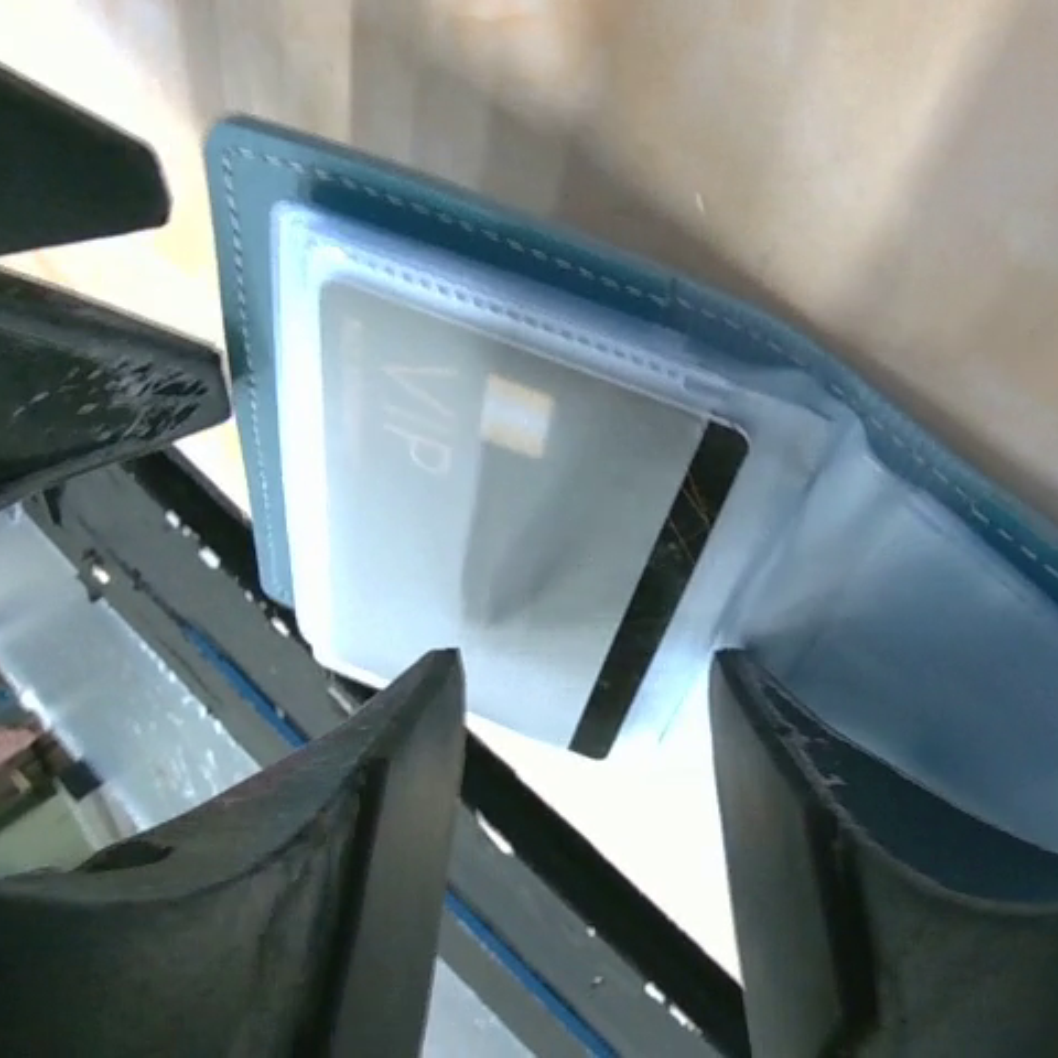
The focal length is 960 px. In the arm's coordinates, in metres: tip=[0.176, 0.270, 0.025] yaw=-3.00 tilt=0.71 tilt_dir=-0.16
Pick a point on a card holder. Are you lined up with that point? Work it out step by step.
Card holder: pixel (505, 391)
Spot straight below the gripper: (588, 666)
Error right in the image ≈ -0.006 m
Error up in the image ≈ 0.050 m
Image right, in the arm's axes = (cos(yaw), sin(yaw)) = (cos(-3.00), sin(-3.00)) = (-0.990, -0.141)
Image up, in the arm's axes = (-sin(yaw), cos(yaw)) = (0.141, -0.990)
Move = error right × image right + error up × image up = -0.006 × (-0.990, -0.141) + 0.050 × (0.141, -0.990) = (0.013, -0.049) m
New position = tip + move = (0.176, 0.270) + (0.013, -0.049) = (0.189, 0.221) m
Length of the move = √(0.013² + (-0.049)²) = 0.051 m
Lined up (within 0.02 m)? 0.051 ≥ 0.02, so no
